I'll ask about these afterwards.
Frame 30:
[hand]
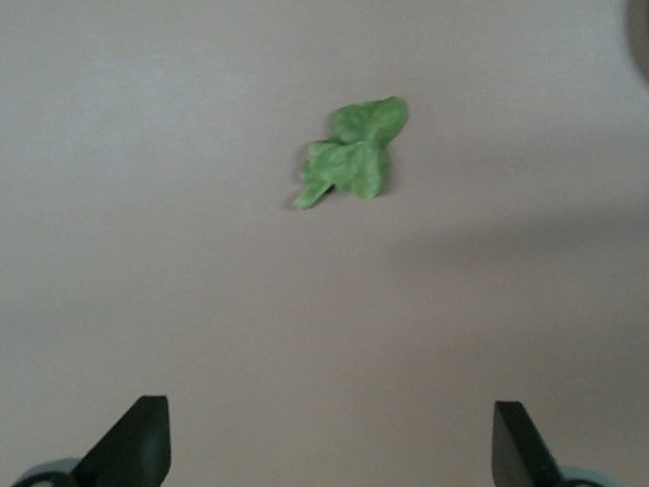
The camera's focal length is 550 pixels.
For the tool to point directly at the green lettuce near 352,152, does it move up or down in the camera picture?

Up

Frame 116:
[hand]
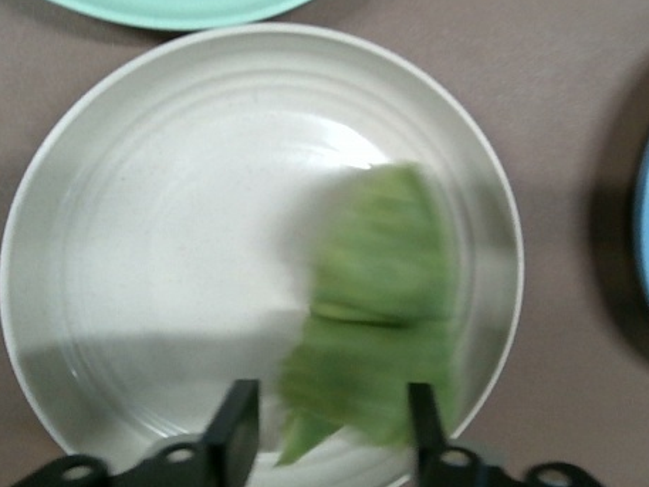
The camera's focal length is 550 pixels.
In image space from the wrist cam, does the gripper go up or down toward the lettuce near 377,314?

Up

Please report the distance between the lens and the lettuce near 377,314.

0.212 m

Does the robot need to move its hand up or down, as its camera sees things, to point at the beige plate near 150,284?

Up

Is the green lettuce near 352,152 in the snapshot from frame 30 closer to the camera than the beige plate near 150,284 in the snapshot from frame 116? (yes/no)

No

